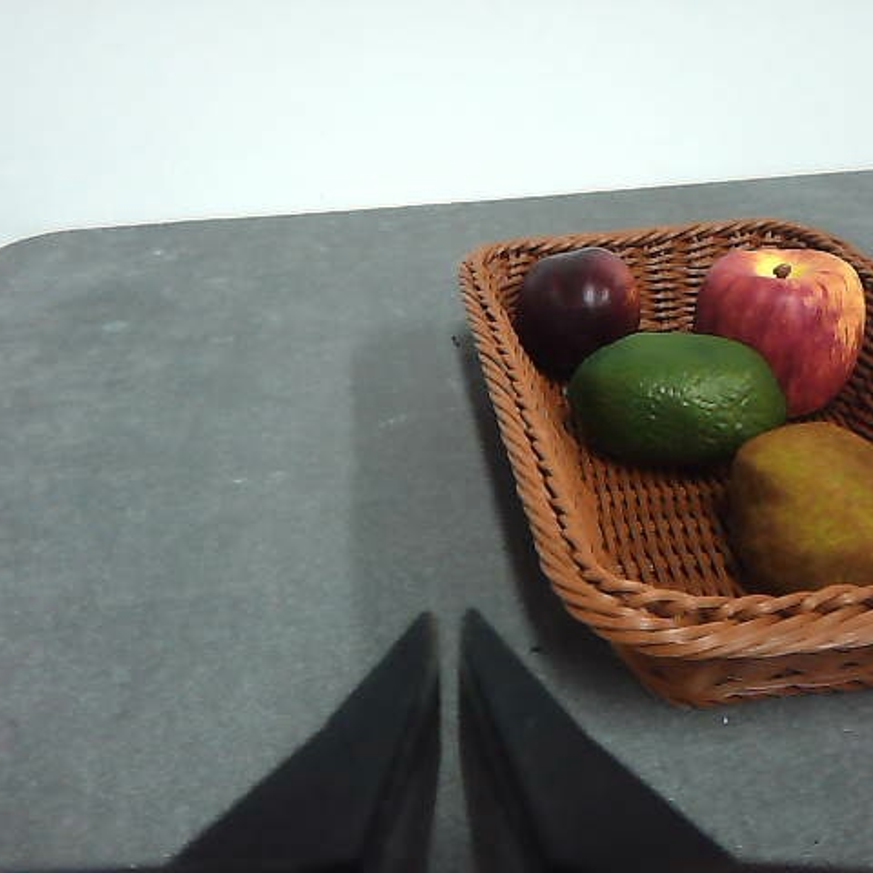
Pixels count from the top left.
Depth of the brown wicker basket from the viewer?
30.5 centimetres
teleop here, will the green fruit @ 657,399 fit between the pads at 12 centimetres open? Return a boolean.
true
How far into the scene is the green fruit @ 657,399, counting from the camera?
31.8 centimetres
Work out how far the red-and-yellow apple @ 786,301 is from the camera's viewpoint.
34.0 centimetres
